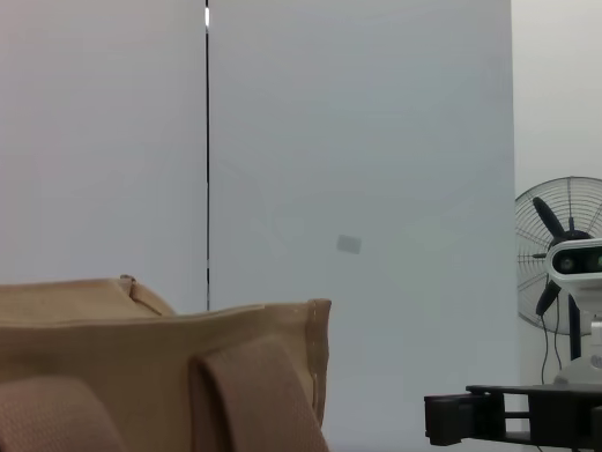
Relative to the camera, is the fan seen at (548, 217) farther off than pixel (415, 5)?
Yes.
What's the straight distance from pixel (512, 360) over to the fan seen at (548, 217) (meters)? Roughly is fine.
Roughly 1.22 meters.
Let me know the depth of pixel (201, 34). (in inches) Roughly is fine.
That's 37 inches.
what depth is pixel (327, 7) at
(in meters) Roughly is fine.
The camera is 0.90 meters from pixel (327, 7).
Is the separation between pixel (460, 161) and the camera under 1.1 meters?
Yes.
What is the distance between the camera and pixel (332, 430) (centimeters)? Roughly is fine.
It's roughly 89 centimeters from the lens.
